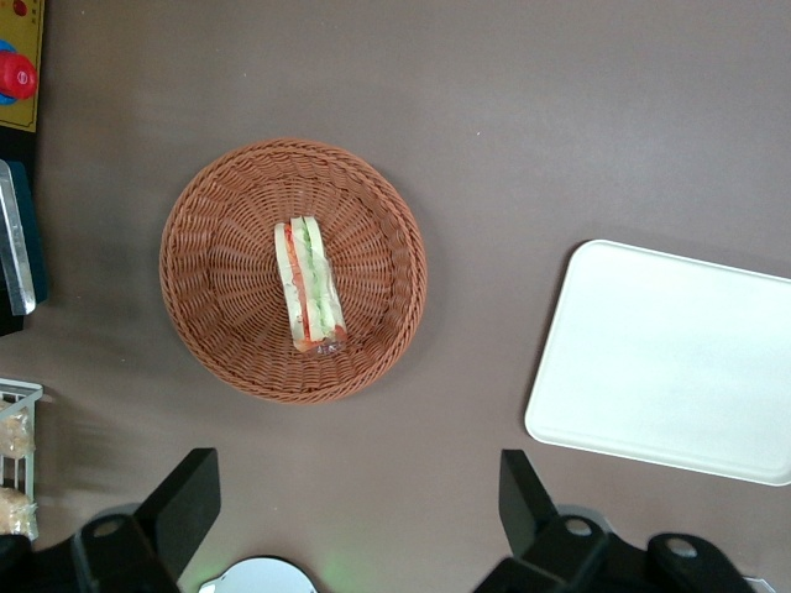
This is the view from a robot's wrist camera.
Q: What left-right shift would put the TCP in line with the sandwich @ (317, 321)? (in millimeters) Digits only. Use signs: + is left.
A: 67
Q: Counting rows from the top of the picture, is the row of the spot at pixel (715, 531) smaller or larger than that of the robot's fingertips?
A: larger
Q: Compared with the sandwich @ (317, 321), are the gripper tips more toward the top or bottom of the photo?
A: bottom
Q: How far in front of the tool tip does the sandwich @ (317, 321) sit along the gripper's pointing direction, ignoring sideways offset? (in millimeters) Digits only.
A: 311
